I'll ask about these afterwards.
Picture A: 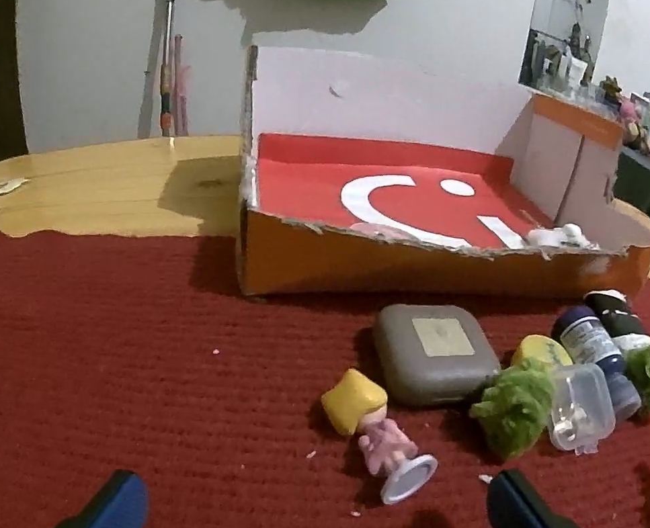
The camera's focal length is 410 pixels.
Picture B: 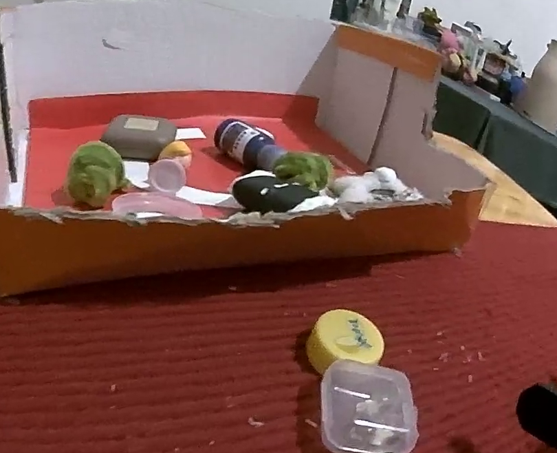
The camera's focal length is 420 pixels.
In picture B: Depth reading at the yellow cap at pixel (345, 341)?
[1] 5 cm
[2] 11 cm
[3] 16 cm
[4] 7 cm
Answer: [3]
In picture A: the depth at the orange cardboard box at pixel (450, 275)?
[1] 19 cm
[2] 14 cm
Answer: [1]
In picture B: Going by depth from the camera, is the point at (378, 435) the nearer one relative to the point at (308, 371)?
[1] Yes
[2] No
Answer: [1]
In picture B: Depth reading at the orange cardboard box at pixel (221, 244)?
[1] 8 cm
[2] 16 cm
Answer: [2]
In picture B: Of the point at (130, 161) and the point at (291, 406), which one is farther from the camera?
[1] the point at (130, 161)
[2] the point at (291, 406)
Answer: [1]
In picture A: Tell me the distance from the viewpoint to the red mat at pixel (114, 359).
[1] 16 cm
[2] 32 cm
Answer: [1]
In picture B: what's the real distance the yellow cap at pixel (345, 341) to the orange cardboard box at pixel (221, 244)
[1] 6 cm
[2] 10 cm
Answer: [1]
